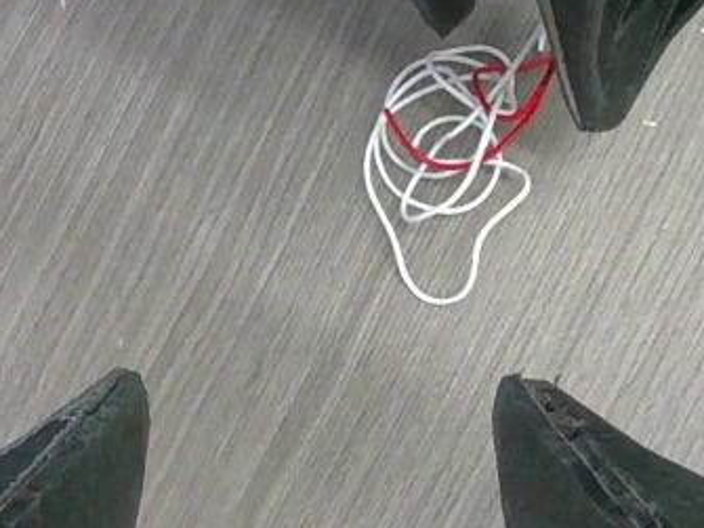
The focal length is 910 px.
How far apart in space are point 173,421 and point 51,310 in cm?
5.5

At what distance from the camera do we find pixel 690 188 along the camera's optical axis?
28.5cm

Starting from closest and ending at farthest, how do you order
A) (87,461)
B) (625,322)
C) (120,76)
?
(87,461) → (625,322) → (120,76)

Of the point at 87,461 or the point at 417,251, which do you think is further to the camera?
the point at 417,251

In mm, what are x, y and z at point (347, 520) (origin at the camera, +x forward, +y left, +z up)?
(285, 1, -81)

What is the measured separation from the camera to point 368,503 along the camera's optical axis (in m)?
0.285

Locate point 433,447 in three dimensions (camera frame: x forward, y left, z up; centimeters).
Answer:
(28.5, -2.6, -5.8)

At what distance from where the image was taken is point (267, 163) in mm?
298

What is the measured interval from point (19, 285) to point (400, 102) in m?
0.140

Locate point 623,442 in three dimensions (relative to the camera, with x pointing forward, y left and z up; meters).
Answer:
(0.110, -0.033, -0.022)

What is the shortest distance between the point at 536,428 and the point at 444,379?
0.167 meters

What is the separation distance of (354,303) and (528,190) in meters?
0.066

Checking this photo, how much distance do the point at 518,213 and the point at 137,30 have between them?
14.1 centimetres

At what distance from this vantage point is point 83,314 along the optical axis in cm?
29.9

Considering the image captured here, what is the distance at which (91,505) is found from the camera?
0.112m

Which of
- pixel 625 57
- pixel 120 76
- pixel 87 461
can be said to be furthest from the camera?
pixel 120 76

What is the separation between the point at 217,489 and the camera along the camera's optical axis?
11.41 inches

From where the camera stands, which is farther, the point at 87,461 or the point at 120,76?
the point at 120,76

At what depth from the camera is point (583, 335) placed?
284 mm

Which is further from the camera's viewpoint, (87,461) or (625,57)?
(625,57)

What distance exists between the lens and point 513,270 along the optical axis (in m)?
0.288

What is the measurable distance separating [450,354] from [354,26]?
0.112 metres

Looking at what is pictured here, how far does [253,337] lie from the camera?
0.293 metres
